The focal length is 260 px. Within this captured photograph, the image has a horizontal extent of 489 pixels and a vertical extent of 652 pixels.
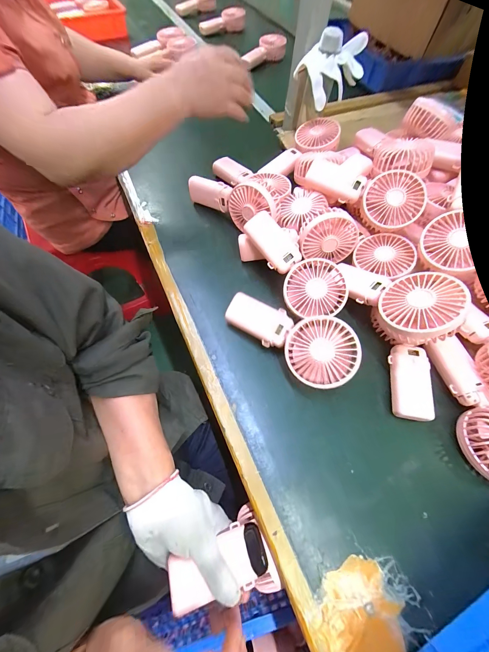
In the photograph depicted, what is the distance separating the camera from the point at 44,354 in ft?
0.729

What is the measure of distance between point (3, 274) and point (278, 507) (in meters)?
0.335

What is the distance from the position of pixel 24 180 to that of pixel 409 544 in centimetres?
90.4

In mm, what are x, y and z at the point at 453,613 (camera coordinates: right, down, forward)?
(199, 275, 244)

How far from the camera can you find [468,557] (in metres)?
0.267

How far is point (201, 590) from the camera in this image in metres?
0.237

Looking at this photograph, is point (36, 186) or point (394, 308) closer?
point (394, 308)

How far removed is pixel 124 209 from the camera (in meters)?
0.667

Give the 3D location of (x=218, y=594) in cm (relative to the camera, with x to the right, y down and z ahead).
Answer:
(-2.3, 23.5, 22.4)

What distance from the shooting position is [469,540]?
27.4 centimetres

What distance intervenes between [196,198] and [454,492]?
57.4 centimetres

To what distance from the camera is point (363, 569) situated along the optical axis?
0.845 ft

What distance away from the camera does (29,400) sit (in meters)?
0.188

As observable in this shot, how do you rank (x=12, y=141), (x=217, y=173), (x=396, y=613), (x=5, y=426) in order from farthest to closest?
(x=217, y=173), (x=12, y=141), (x=396, y=613), (x=5, y=426)

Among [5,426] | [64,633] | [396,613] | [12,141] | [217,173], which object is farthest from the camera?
[217,173]

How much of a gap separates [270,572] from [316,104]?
2.292ft

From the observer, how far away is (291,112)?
558mm

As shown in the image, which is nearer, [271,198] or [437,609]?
[437,609]

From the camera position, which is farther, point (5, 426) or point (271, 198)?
point (271, 198)

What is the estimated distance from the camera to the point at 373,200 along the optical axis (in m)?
0.390

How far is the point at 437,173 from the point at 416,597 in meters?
0.583

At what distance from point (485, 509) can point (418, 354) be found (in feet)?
0.590

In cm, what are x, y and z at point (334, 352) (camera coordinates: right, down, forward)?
(10.8, 3.1, 30.6)
